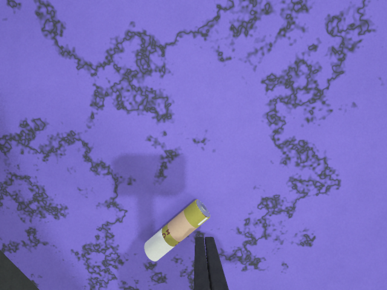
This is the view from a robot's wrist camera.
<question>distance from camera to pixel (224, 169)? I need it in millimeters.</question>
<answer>183 millimeters</answer>
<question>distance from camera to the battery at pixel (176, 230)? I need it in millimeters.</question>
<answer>174 millimeters</answer>
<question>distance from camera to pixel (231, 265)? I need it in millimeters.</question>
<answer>202 millimeters</answer>
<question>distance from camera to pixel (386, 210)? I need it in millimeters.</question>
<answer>185 millimeters</answer>
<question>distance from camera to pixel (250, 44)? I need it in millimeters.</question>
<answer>161 millimeters</answer>
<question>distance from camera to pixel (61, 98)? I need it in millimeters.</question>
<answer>174 millimeters</answer>
